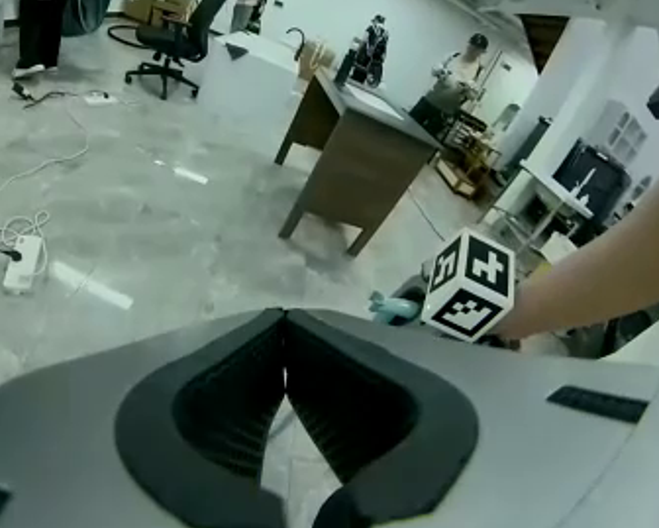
The additional distance from the camera to the point at x=438, y=212, beyond the dustpan @ x=397, y=305, is 235 cm.
The depth of the point at x=361, y=12 is 393 cm.
The picture puts the point at x=150, y=234 at a depth of 109 cm.
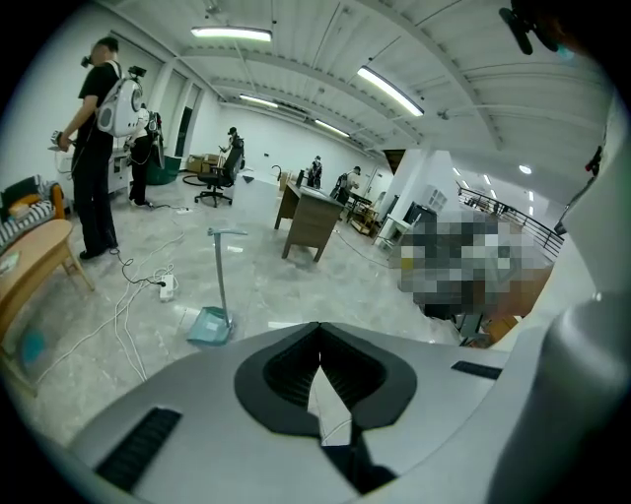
The additional distance from the camera to the wooden desk @ x=311, y=221, beyond the dustpan @ x=210, y=325, is 75 cm.
The depth of the point at x=326, y=203 is 143 cm.
The picture puts the point at x=409, y=215 at a depth of 315 cm.
